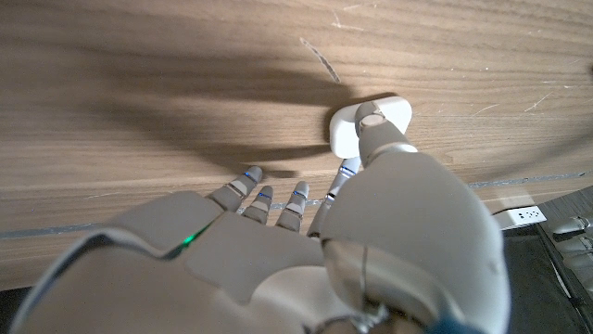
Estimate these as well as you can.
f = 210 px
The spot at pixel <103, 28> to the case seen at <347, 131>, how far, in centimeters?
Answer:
Close to 14.1cm.
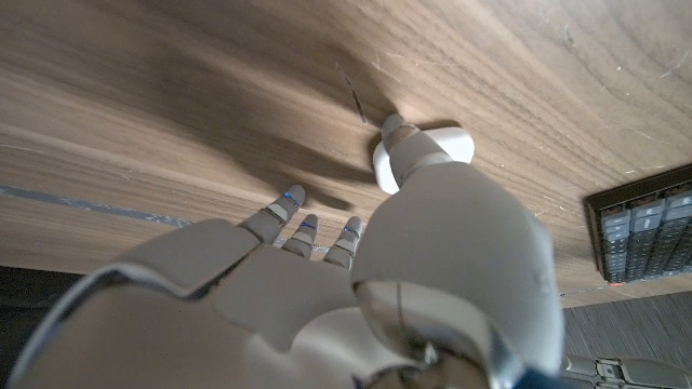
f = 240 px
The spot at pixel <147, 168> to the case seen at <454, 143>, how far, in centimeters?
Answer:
Close to 21.0cm.
